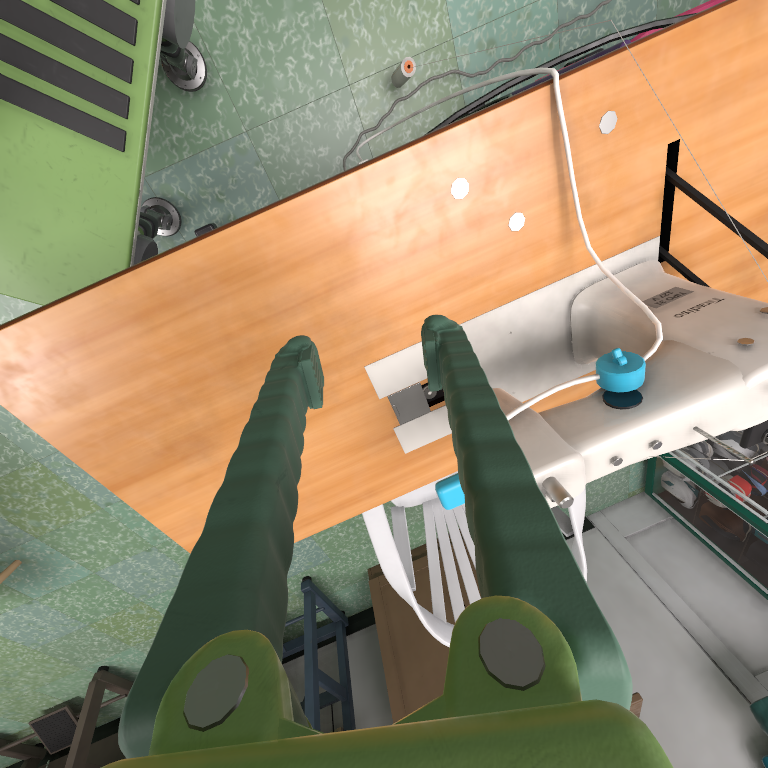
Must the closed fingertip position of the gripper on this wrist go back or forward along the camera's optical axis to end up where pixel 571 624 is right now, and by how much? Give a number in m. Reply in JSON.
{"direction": "back", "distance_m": 0.176}

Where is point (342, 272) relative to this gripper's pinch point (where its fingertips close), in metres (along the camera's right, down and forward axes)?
(-0.040, -0.111, 0.163)

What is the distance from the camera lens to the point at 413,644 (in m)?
1.582

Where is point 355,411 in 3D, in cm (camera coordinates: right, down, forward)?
(-4.2, 4.0, 49.6)

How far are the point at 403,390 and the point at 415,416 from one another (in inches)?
2.10

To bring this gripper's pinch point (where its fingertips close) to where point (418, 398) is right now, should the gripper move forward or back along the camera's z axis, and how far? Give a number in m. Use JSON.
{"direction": "forward", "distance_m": 0.273}

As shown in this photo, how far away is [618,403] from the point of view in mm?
335

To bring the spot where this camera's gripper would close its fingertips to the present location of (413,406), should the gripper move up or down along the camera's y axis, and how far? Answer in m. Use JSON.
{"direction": "down", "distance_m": 0.053}

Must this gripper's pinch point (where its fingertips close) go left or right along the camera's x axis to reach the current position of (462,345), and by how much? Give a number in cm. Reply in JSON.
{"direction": "right", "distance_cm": 5.1}

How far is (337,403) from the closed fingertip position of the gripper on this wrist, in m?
0.261

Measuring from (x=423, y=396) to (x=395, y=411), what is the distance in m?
0.047

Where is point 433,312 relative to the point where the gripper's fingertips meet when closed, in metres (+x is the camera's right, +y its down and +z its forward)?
(0.074, -0.075, 0.212)

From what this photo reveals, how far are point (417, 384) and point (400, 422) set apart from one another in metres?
0.069

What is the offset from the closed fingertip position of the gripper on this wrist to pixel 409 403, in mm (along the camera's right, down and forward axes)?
(47, 48, 274)

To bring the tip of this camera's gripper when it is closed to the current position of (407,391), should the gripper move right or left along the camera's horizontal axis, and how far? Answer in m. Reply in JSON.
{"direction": "right", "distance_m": 0.043}

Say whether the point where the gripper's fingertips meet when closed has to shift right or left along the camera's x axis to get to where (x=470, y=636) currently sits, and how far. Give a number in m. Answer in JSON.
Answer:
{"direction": "right", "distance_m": 0.022}

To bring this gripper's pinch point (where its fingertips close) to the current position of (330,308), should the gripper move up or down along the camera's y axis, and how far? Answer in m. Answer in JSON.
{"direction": "up", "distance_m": 0.073}

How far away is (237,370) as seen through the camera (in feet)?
1.402

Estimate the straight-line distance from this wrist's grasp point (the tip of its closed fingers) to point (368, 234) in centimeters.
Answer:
21.1

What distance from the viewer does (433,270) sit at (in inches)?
16.45
